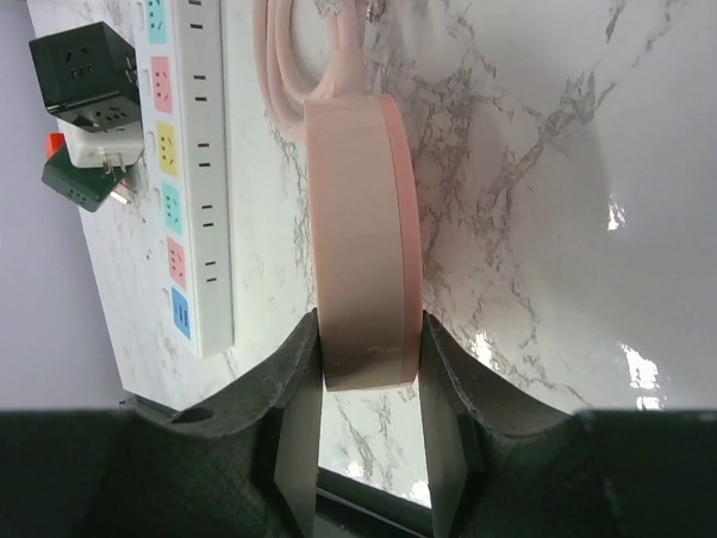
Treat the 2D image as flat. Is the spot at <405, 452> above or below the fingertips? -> below
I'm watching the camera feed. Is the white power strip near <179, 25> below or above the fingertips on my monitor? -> above
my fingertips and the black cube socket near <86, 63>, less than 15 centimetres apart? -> nope
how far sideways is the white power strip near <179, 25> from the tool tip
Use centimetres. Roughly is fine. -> left: 12 centimetres
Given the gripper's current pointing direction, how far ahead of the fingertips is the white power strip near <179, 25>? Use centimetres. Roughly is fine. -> 20 centimetres
